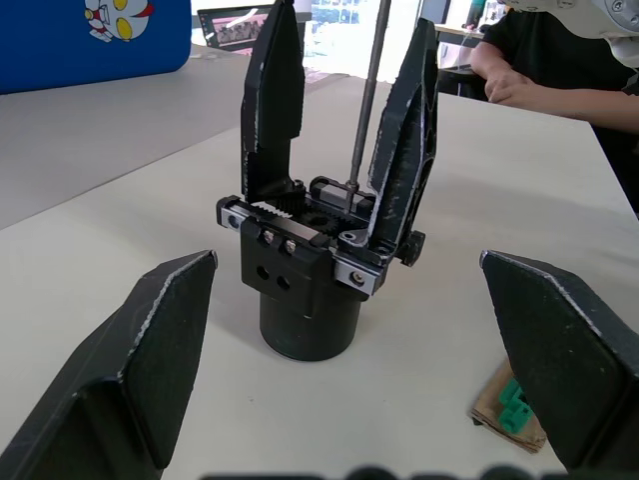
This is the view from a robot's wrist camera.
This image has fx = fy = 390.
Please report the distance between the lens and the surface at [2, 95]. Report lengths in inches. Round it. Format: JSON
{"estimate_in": 18}
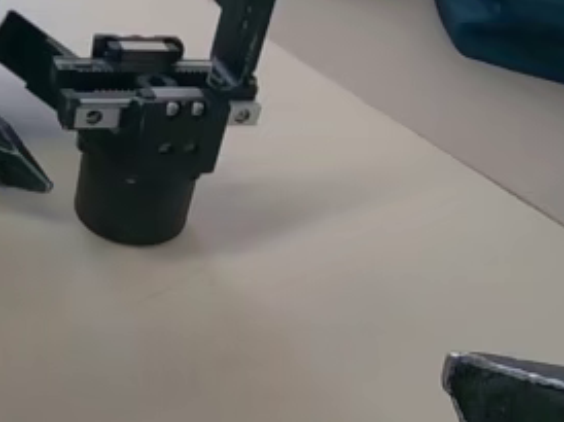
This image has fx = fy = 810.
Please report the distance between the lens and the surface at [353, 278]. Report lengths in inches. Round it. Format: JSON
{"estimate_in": 13}
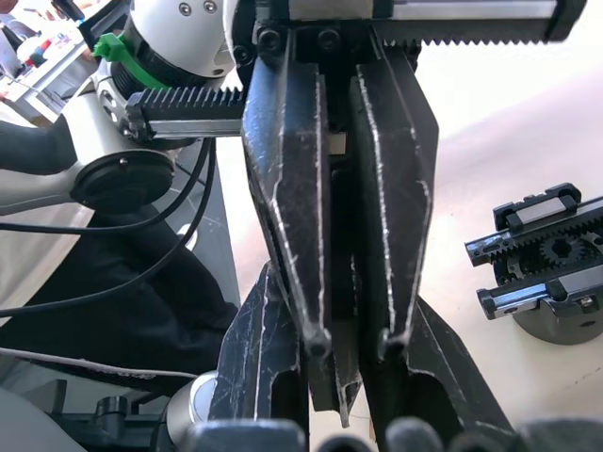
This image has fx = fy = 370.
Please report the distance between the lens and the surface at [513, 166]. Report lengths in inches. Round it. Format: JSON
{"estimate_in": 10}
